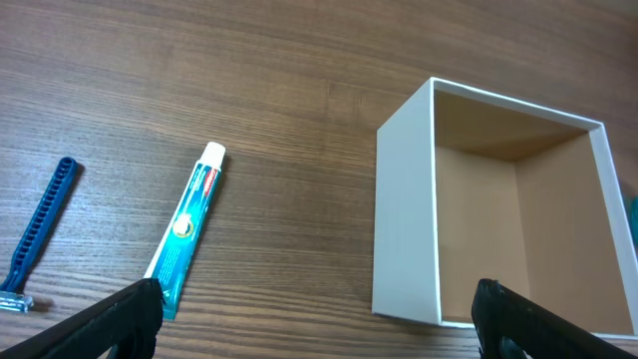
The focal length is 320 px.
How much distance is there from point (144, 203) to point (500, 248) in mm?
357

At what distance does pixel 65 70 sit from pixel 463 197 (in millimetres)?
407

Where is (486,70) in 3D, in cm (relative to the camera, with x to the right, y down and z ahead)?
(22.5, -14.8, 43.1)

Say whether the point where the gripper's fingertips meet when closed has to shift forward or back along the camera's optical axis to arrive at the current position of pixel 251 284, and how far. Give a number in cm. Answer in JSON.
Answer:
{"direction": "forward", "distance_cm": 17.7}

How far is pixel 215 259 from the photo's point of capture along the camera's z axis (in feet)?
0.888

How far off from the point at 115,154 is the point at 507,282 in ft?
1.315

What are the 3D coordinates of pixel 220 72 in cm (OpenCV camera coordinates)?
(-9.9, -10.8, 32.4)

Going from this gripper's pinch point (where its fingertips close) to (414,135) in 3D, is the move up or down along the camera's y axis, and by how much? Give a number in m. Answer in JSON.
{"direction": "up", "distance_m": 0.071}

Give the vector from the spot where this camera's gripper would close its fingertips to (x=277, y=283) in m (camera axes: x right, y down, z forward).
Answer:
(-0.035, 0.055, 0.183)

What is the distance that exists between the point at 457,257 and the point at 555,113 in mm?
163

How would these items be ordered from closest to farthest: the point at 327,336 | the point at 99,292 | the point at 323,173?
1. the point at 99,292
2. the point at 327,336
3. the point at 323,173

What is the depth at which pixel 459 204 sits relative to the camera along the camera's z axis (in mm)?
351

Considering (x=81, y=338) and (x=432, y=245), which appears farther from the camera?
(x=432, y=245)

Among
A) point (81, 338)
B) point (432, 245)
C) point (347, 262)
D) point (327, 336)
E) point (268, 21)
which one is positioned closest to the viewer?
point (81, 338)

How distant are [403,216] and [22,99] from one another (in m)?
0.330

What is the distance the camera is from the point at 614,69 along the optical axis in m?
0.514

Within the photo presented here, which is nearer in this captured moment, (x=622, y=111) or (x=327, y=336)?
(x=327, y=336)

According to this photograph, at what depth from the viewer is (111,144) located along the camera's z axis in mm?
276

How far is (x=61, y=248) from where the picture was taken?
0.243 m

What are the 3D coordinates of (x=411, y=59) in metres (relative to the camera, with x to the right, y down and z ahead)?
(0.113, -0.150, 0.400)

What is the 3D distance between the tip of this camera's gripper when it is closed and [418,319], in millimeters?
154

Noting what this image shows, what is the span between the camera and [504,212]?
36.5 cm

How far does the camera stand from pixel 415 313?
0.730 ft

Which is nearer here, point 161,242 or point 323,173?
point 161,242

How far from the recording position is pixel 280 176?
30.8 centimetres

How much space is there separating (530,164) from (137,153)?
1.339 feet

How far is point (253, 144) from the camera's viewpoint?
31.0 cm
